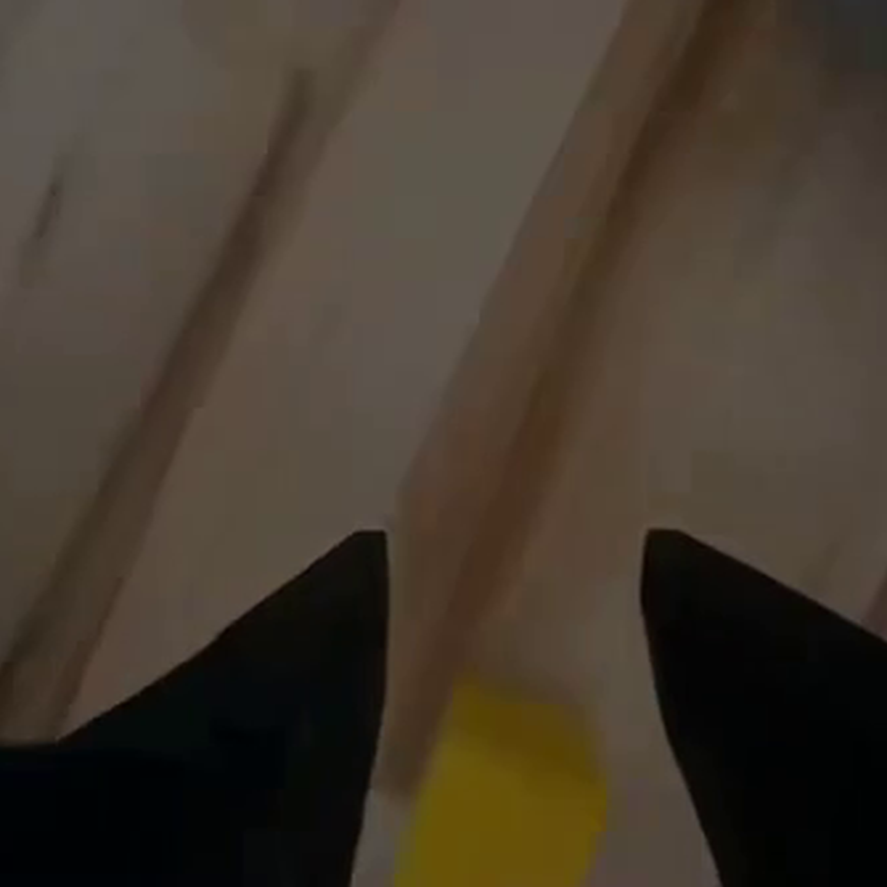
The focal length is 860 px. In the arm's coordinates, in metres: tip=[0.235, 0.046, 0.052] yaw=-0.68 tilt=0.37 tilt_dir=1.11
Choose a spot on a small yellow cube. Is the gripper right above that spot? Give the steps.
Small yellow cube: at (499, 795)
Where the gripper would land: (522, 528)
Gap right in the image ~ -0.005 m
Gap up in the image ~ -0.051 m
Image right, in the arm's axes = (cos(yaw), sin(yaw)) = (cos(-0.68), sin(-0.68)) = (0.778, -0.629)
Image up, in the arm's axes = (-sin(yaw), cos(yaw)) = (0.629, 0.778)
Move = gap right * image right + gap up * image up = -0.005 * (0.778, -0.629) + (-0.051) * (0.629, 0.778) = (-0.036, -0.037) m
Target = tip + move = (0.235, 0.046) + (-0.036, -0.037) = (0.199, 0.009) m
Length of the move = sqrt((-0.036)**2 + (-0.037)**2) = 0.052 m
Lined up (within 0.02 m)? 0.052 >= 0.02, so no
